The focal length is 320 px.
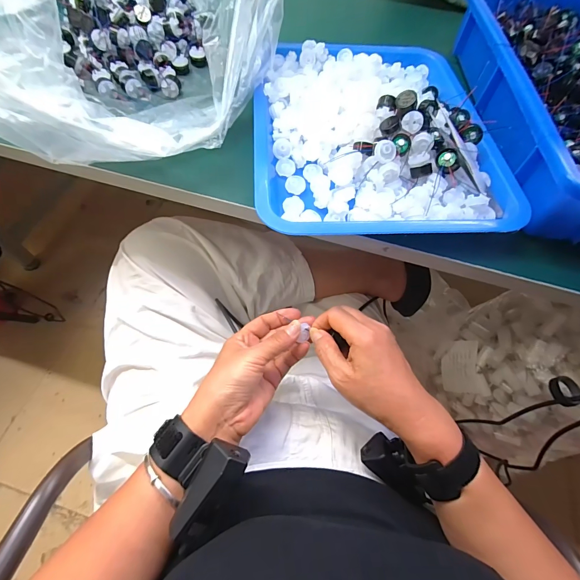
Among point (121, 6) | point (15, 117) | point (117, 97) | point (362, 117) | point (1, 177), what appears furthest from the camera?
point (1, 177)

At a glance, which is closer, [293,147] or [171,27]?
[293,147]

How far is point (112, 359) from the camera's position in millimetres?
415

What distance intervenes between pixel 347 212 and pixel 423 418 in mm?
195

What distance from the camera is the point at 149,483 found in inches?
9.85

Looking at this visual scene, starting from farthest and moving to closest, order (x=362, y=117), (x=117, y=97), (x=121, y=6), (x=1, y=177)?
(x=1, y=177), (x=121, y=6), (x=117, y=97), (x=362, y=117)

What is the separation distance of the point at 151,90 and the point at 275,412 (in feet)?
1.395

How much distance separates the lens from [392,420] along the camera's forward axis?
0.270 meters

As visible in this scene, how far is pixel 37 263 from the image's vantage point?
3.650 feet

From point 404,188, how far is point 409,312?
287mm

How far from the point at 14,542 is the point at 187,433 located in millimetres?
189

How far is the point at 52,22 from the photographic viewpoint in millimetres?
301

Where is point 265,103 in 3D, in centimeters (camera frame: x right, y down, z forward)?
(-2.8, -21.3, 36.4)

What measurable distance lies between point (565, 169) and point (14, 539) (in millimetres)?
571

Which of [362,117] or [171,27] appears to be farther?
[171,27]

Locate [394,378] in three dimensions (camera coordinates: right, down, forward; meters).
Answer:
(0.090, 0.076, 0.275)

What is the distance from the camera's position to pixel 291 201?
0.315 m

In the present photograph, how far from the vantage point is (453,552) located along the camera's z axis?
23.0 cm

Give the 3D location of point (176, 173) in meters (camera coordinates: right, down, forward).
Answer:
(-0.129, -0.132, 0.362)

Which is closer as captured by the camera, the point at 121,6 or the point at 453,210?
the point at 453,210

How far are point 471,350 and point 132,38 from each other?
0.720m

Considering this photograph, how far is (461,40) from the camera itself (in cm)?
46.3

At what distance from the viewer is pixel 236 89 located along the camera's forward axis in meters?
0.343
